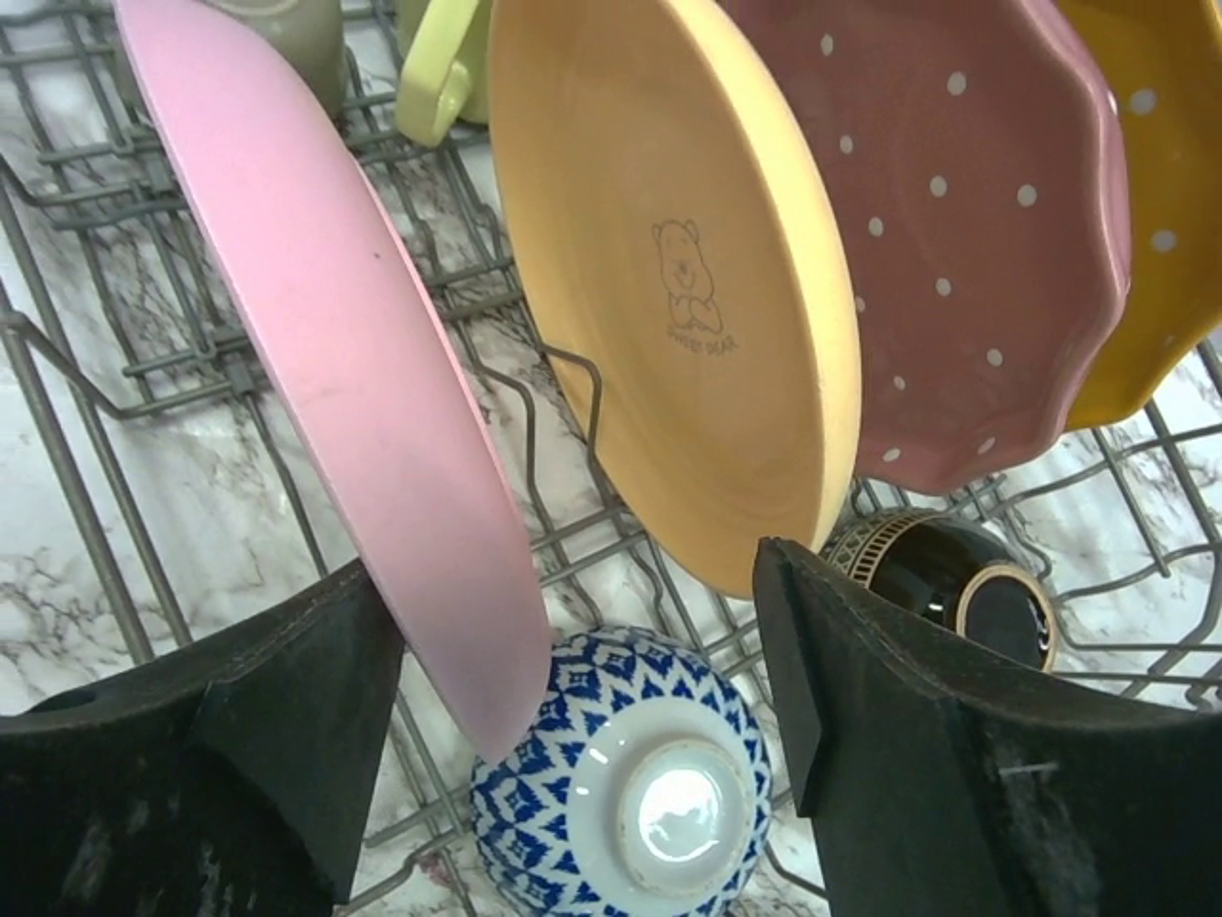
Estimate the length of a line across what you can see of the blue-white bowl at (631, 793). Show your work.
Physical size ≈ 10.6 cm
Edge pixels: (474, 771), (770, 771)
Size in the image = 770 - 474 = 296 px
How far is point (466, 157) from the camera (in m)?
0.333
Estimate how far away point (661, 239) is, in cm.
23.4
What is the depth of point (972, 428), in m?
0.257
